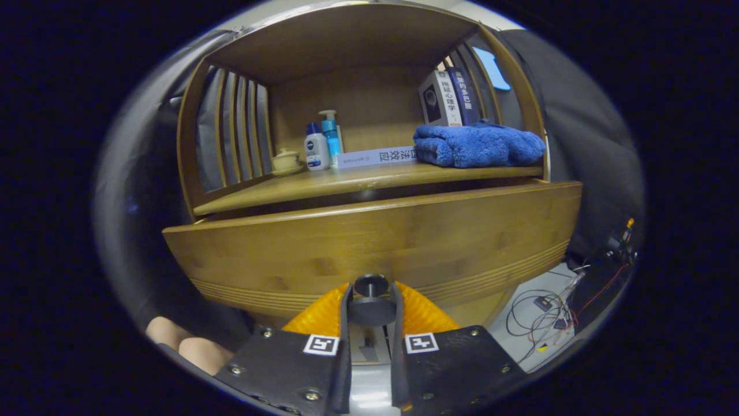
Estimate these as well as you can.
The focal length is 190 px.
1. In this picture, how far from the camera is the folded blue towel near 479,145?
Approximately 17.5 centimetres
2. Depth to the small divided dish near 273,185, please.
No small divided dish visible
3. Where in the image can you see the flat book?
378,156
